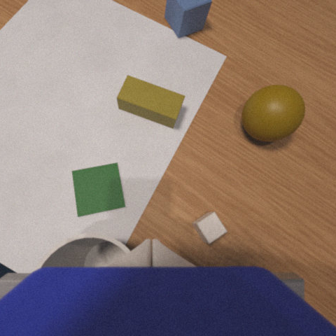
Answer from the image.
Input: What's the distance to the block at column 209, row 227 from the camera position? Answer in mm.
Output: About 226 mm
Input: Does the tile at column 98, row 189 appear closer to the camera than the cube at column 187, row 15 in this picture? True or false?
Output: True
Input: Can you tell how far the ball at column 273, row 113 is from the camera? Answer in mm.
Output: About 231 mm
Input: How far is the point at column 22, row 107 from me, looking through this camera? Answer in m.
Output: About 0.25 m
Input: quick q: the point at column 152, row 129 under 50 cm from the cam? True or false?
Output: True
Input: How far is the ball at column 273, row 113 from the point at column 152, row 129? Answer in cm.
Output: About 14 cm
